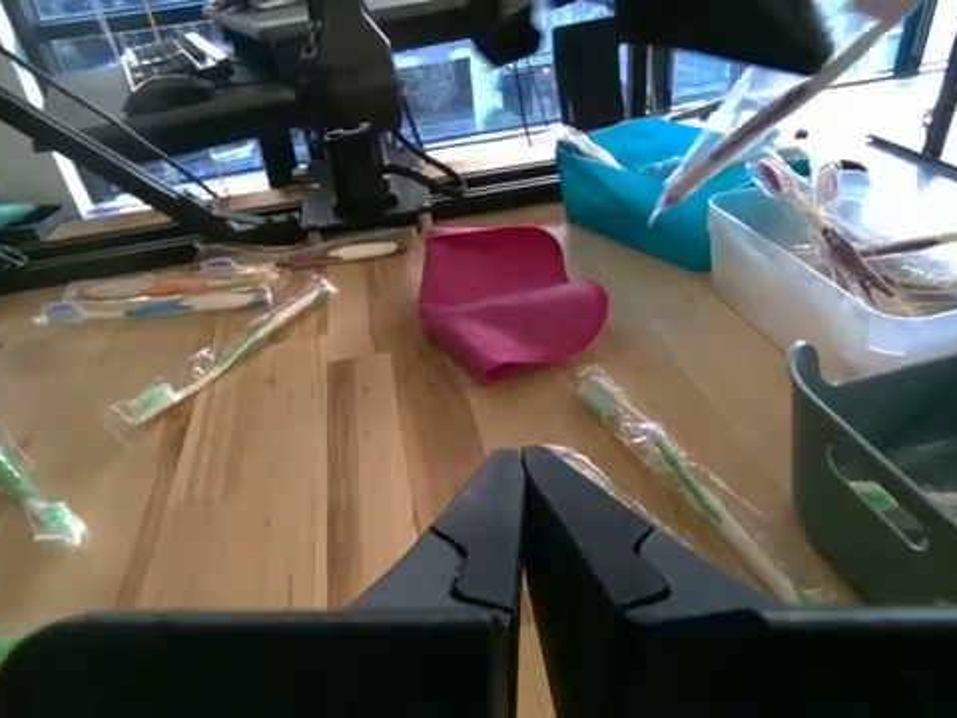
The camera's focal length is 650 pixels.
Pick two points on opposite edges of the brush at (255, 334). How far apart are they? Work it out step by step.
Actual span ≈ 18.8 cm
Opposite edges: (122, 420), (332, 286)
Span in pixels = √((332 - 122)² + (420 - 286)²) = 249 px
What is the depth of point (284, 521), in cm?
32.6
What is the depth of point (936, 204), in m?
2.437
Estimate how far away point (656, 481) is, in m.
0.323
